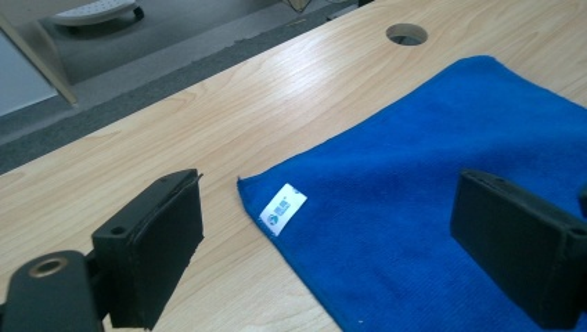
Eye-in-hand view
Operator: Of two statements, 'the blue cloth at x=393, y=280 is left of the centre' and 'the blue cloth at x=393, y=280 is right of the centre', which is false, the second or the first?
A. the second B. the first
Robot: B. the first
Operator: Where would you grab the blue cloth at x=393, y=280, its left or right side, to pull it out toward the nearest side edge of the image?
A. left B. right
Robot: B. right
